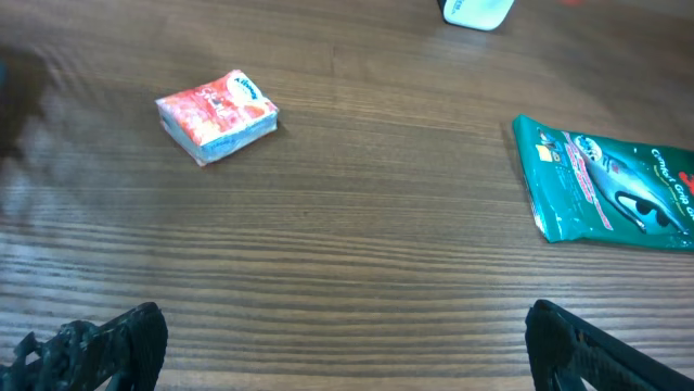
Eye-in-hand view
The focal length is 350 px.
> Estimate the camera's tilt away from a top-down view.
34°.
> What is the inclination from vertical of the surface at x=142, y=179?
90°.
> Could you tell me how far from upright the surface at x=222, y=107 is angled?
87°.
